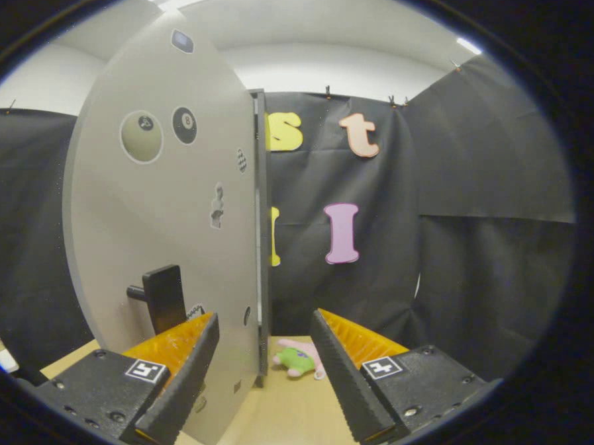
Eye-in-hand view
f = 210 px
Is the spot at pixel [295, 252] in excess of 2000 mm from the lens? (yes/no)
no
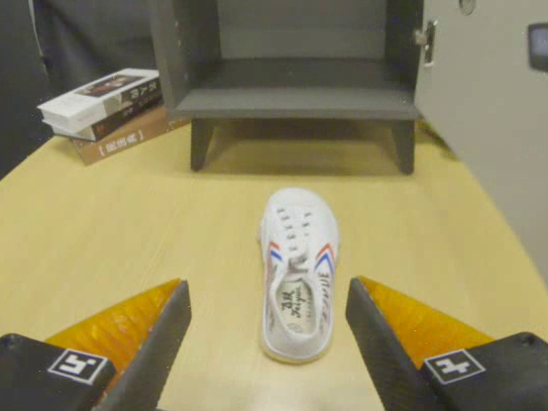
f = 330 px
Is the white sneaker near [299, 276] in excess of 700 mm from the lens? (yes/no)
no
